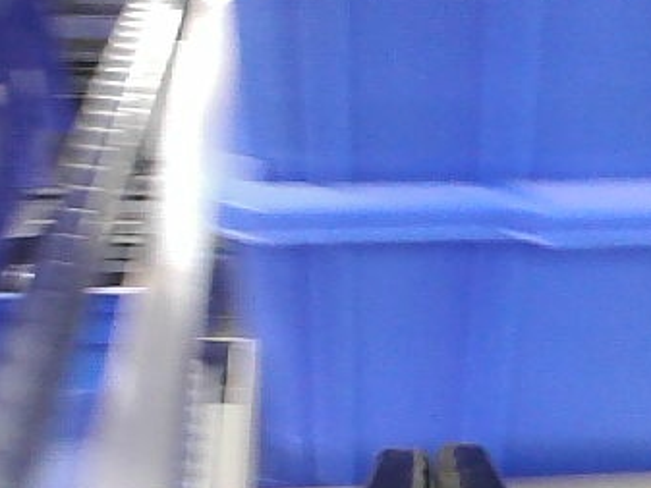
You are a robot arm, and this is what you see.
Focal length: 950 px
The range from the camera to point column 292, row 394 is 44.7 cm.
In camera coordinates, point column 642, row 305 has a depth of 40.9 cm.
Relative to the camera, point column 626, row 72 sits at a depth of 36.1 cm.
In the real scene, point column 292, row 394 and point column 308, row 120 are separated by 14.1 cm, point to point.
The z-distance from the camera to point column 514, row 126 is 36.9 cm.
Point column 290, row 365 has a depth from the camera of 42.6 cm.
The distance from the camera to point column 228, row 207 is 40.3 cm.
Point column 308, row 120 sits 37.1 cm from the camera.
